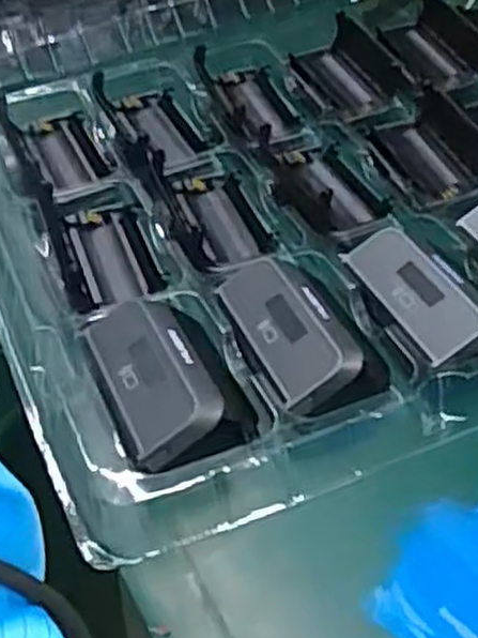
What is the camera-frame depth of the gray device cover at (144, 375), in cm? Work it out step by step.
Edge pixels: (108, 310), (190, 447)
True size across the view ~ 6.0 cm
Apparent size = sqrt((190 - 108)**2 + (447 - 310)**2) = 160 px
Focal length ~ 830 px
Distance = focal length * true size / apparent size = 830 * 6.0 / 160 = 31.1 cm
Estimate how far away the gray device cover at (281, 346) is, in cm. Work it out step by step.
Edge pixels: (252, 261), (332, 395)
True size across the view ~ 6.2 cm
Apparent size = sqrt((332 - 252)**2 + (395 - 261)**2) = 156 px
Distance = focal length * true size / apparent size = 830 * 6.2 / 156 = 33.0 cm
